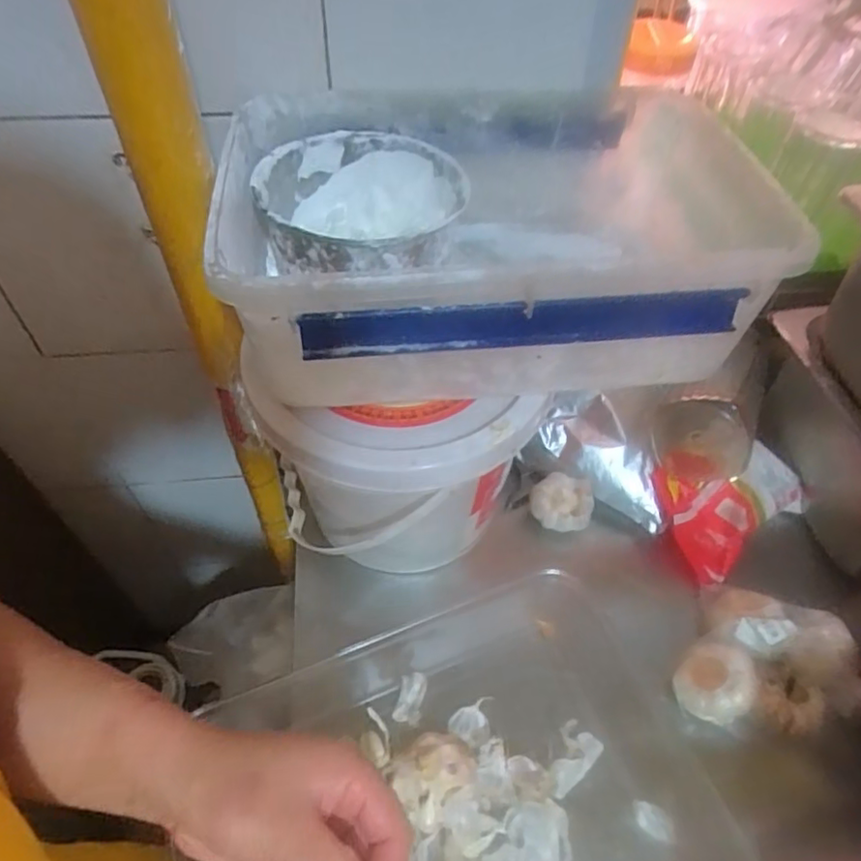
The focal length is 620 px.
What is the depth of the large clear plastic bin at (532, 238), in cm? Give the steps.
Opposite edges: (205, 250), (817, 242)
Actual size ≈ 44.4 cm
Size in the image = √((817 − 205)² + (250 − 242)²) = 612 px
Depth = focal length × actual size / size in the image = 620 × 44.4 / 612 = 45.0 cm
